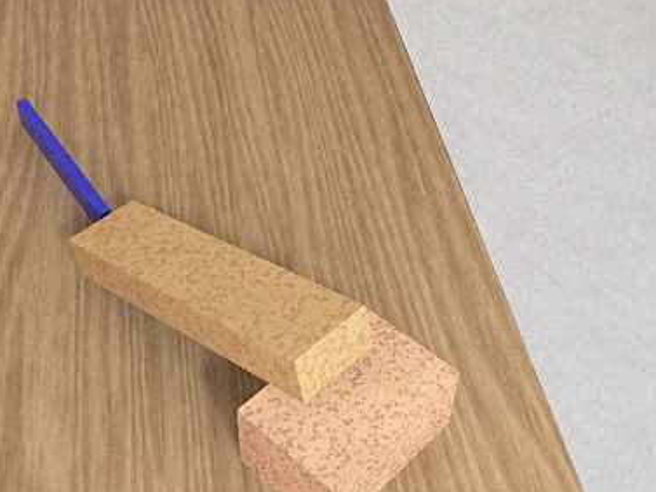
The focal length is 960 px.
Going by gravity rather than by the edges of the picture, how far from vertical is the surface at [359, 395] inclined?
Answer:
90°.
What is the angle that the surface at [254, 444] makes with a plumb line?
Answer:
0°.
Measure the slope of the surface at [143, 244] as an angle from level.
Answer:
15°.
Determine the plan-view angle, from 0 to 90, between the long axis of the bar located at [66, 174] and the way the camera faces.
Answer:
36°.
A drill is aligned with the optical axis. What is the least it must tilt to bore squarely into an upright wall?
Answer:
45°.
